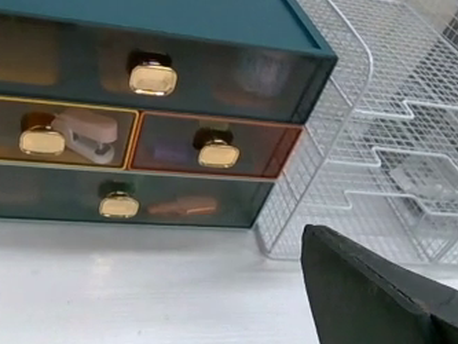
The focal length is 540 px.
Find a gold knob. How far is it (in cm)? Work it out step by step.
Position in the image: (117, 205)
Edges: (99, 205), (138, 205)
Apparent size = 138 − 99 = 39 px
Physical size ≈ 3.8 cm
Depth = focal length × physical size / apparent size = 540 × 3.8 / 39 = 52.6 cm
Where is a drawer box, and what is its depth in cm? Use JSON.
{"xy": [7, 191], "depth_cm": 51.4}
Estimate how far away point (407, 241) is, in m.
0.673
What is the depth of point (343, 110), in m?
0.481
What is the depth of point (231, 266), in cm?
57.5
